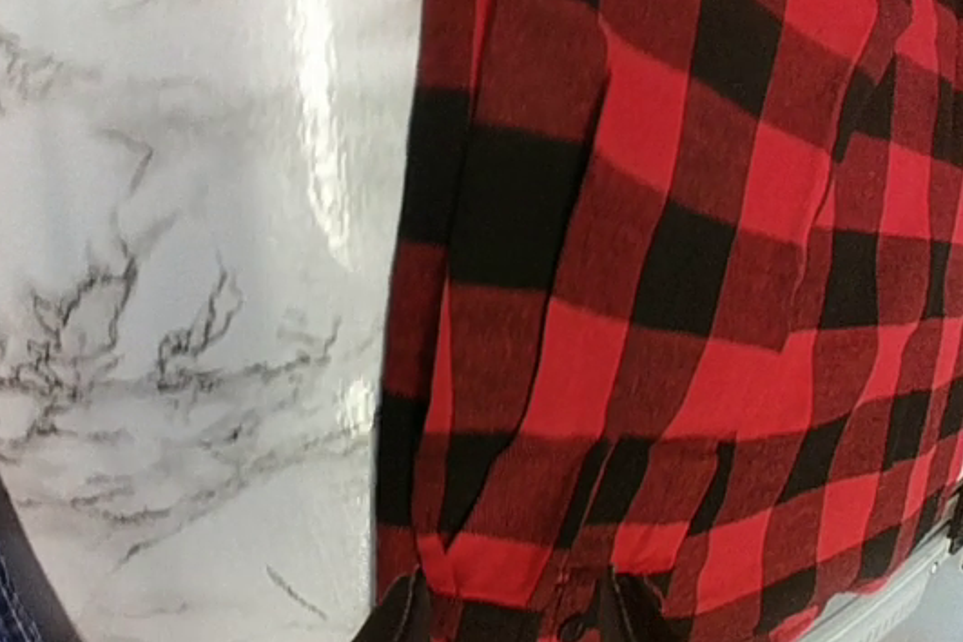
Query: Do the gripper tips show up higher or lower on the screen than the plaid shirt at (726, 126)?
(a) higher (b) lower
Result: (b)
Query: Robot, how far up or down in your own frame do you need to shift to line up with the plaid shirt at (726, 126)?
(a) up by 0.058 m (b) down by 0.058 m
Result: (a)
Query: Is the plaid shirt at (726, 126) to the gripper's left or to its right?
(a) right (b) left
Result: (a)
